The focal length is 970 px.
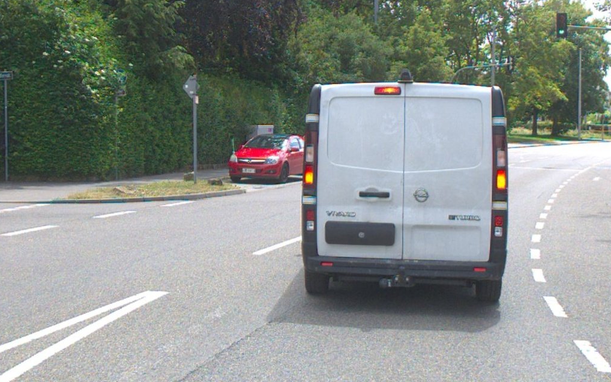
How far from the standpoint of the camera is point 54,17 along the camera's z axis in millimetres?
25662

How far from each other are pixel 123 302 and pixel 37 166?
18351mm

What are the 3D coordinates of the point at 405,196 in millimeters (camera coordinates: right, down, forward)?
(859, 44, 8418)

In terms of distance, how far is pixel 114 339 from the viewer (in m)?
7.07

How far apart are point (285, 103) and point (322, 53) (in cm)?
467

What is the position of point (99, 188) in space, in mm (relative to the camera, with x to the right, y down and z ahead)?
(-4883, -44, 22823)

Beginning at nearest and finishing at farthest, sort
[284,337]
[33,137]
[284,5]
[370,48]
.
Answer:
1. [284,337]
2. [33,137]
3. [284,5]
4. [370,48]

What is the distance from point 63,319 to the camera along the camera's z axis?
7686 millimetres

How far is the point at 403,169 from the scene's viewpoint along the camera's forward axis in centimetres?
843

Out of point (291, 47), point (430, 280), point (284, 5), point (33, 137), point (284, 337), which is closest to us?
point (284, 337)

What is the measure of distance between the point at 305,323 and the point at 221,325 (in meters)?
0.74

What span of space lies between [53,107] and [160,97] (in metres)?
4.99

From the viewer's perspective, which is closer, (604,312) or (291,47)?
(604,312)

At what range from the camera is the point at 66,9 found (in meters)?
27.9

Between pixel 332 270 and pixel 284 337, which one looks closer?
pixel 284 337

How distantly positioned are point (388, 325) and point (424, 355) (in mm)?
985

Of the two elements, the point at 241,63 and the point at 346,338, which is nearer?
the point at 346,338

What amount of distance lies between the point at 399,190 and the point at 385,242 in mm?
459

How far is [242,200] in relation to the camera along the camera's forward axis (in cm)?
2169

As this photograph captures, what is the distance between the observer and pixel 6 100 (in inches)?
1000

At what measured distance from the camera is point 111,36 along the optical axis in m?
28.6

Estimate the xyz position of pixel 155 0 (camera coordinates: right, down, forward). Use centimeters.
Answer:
(-462, -560, 2943)

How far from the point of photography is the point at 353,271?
27.6 feet
